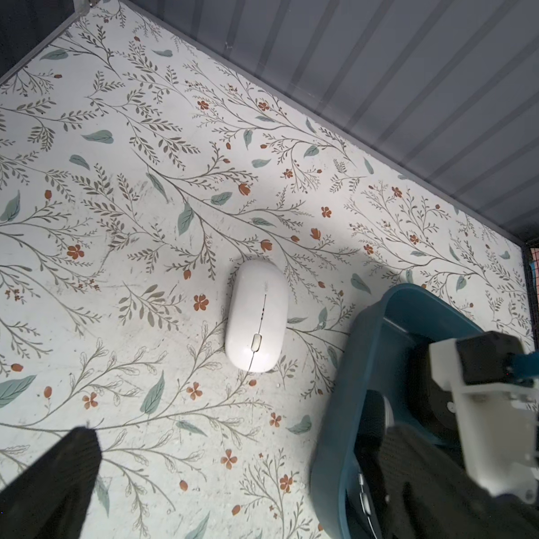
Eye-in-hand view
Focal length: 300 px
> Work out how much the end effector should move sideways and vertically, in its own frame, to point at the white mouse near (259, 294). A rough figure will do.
Right: 2 centimetres and down: 7 centimetres.
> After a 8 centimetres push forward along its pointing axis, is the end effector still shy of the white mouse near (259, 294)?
Yes.
